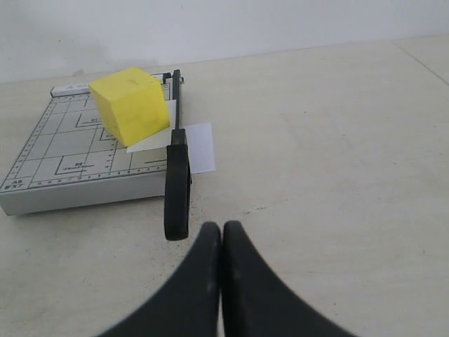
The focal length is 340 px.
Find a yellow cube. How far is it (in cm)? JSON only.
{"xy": [128, 97], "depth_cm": 37.0}
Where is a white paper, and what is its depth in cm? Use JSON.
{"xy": [201, 158], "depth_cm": 42.9}
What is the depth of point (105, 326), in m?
0.27
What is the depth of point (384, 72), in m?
0.57
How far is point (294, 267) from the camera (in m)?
0.30
